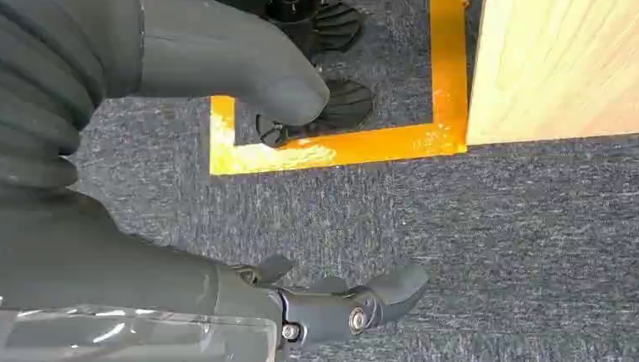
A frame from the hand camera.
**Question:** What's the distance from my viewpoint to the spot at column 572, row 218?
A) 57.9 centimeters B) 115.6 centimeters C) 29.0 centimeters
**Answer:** A

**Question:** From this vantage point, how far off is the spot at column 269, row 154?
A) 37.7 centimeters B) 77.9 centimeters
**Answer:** B

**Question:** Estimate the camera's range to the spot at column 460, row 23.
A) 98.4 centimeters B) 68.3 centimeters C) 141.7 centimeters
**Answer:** B

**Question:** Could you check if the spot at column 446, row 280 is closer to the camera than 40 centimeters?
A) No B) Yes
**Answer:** A

